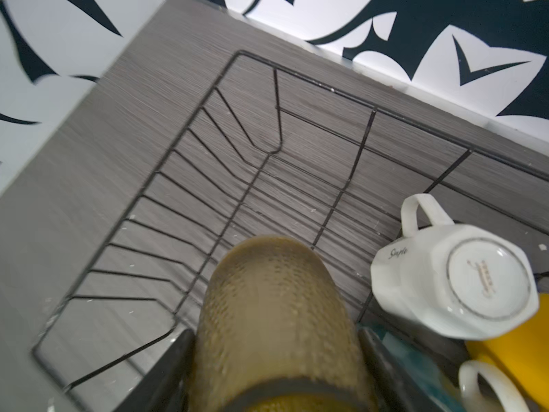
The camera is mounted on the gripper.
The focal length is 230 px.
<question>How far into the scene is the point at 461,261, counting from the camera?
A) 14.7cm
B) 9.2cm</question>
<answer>A) 14.7cm</answer>
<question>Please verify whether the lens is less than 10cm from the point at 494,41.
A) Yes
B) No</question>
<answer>B) No</answer>
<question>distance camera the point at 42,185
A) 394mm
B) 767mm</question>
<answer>A) 394mm</answer>
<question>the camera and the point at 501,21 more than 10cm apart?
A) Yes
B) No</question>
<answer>A) Yes</answer>
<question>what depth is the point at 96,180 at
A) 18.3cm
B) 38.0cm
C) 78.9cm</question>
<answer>B) 38.0cm</answer>
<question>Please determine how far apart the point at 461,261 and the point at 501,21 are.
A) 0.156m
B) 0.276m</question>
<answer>B) 0.276m</answer>
